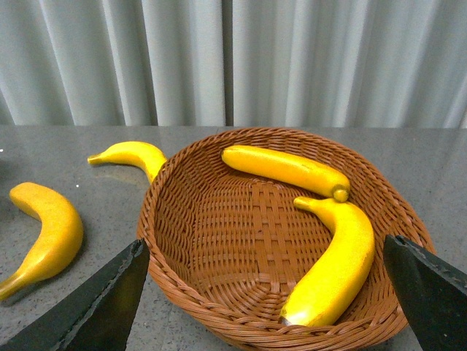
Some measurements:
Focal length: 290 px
Operator: Say how far the tool tip is from the banana basket @ x=183, y=242. (Unit: cm)
Robot: 21.2 cm.
